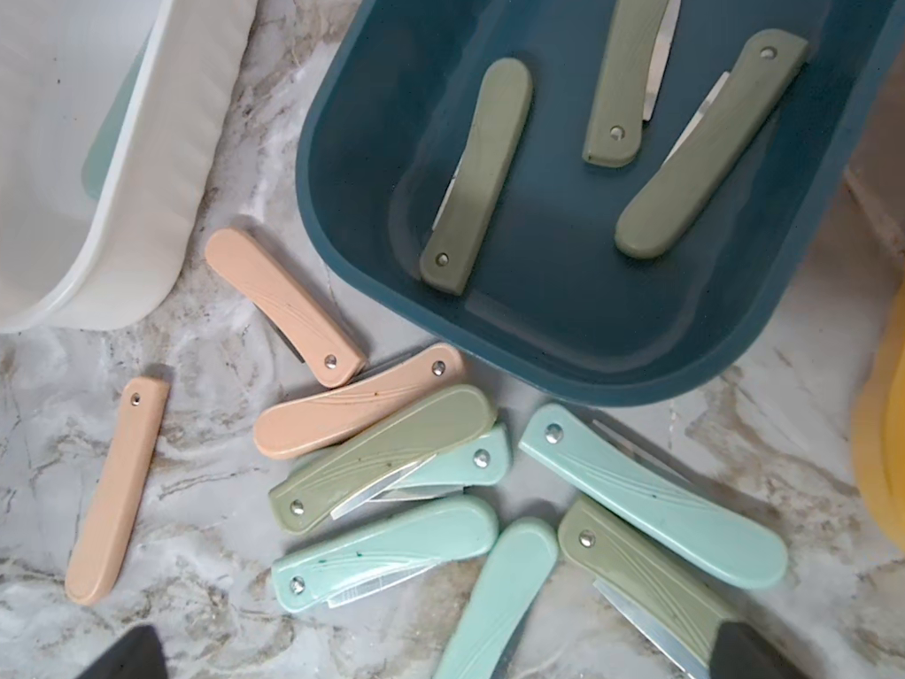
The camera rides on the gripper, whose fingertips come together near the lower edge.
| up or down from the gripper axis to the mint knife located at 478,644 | Down. |
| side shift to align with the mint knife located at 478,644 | Right 1.2 cm. |
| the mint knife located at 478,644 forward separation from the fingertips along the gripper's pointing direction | 8.5 cm. |
